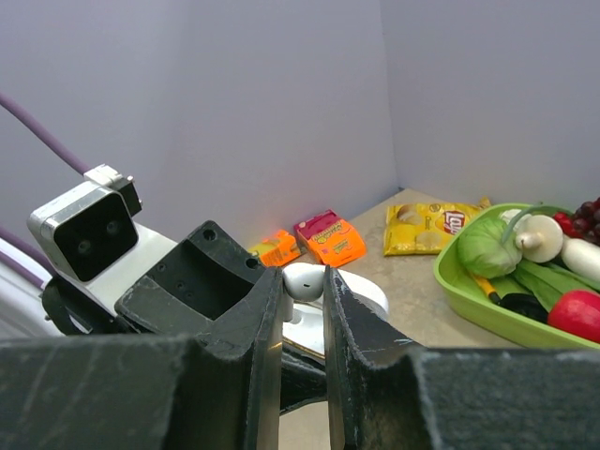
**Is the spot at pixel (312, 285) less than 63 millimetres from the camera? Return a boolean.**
False

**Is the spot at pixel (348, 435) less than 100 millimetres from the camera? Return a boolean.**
True

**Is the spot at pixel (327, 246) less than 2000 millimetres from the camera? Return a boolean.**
True

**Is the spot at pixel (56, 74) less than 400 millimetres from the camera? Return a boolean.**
False

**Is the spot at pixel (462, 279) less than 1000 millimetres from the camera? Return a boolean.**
True

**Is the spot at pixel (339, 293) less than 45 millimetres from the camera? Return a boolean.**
False

